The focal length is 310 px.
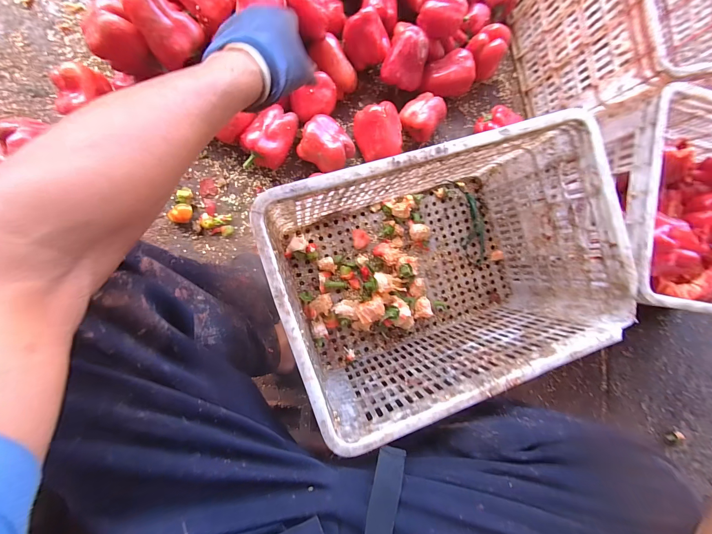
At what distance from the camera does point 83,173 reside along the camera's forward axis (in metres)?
0.164

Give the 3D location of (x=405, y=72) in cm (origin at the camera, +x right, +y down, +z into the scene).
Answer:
(9.8, -38.7, 61.3)

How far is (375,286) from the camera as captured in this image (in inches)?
24.54

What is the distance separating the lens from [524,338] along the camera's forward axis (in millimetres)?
534

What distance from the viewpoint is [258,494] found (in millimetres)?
342

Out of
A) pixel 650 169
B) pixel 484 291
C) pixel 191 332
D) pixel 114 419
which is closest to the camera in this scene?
pixel 114 419

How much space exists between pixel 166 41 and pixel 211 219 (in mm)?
293

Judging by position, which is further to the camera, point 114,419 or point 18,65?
point 18,65

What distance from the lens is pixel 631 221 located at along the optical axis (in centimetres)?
49.5

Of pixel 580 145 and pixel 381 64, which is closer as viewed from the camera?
pixel 580 145

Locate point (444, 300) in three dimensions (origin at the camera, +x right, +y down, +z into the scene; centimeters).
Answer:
(20.2, 7.7, 70.6)

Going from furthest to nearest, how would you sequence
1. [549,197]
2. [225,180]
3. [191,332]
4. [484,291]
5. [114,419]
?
[484,291], [225,180], [549,197], [191,332], [114,419]

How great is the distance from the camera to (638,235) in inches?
19.18

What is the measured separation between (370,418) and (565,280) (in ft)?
1.447

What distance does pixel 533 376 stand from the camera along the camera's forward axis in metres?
0.441

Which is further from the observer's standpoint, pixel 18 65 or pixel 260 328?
pixel 18 65

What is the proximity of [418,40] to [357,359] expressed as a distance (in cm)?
65.2

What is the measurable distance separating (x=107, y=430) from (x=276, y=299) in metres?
0.190

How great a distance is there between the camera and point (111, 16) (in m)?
0.466

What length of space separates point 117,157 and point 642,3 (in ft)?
2.423

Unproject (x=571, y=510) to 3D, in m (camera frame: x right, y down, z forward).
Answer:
(0.240, 0.271, 0.345)

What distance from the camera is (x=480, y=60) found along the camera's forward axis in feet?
2.129

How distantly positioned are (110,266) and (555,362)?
0.526 meters
